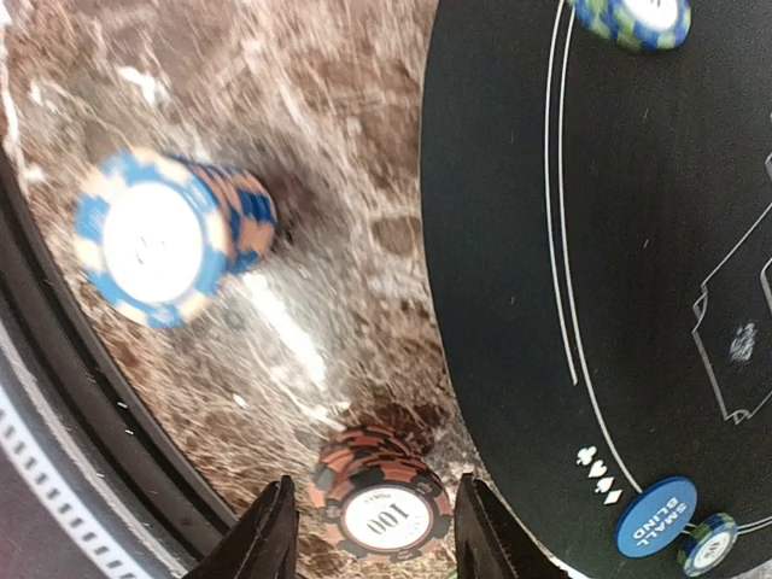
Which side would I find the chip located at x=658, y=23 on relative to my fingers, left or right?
Right
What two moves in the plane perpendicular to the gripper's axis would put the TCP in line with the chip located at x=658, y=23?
4.0 in right, 5.1 in up
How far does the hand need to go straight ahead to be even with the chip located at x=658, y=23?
2.9 in
